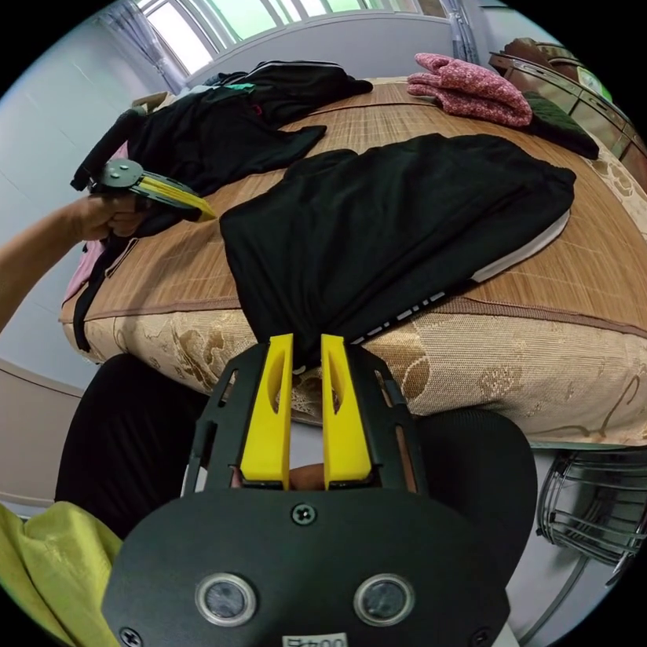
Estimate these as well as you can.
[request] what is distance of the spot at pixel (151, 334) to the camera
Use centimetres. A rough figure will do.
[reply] Estimated at 26 cm.
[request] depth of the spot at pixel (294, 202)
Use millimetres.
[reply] Estimated at 238 mm.
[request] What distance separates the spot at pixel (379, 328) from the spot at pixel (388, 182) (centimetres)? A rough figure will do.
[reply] Estimated: 18 cm.
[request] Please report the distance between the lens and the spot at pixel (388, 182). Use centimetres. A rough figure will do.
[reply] That's 22 cm.
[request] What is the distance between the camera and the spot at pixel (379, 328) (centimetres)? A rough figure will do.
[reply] Somewhere near 17 cm.
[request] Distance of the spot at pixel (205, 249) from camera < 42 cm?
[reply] yes
